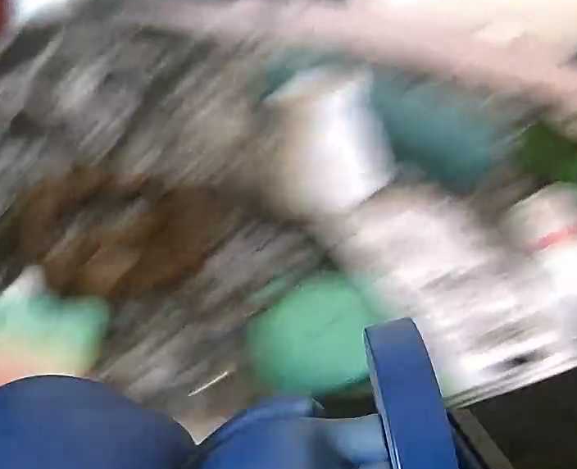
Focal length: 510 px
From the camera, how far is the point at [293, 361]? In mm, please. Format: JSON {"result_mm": 220}
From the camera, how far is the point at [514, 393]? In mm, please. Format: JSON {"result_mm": 224}
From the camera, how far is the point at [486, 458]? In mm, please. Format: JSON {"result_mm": 83}
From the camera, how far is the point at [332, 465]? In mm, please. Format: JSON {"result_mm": 86}
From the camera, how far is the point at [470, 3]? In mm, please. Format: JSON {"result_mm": 679}
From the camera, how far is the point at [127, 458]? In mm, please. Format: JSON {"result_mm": 87}
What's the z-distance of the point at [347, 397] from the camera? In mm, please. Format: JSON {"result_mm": 210}
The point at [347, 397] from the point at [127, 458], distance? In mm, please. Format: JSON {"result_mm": 137}
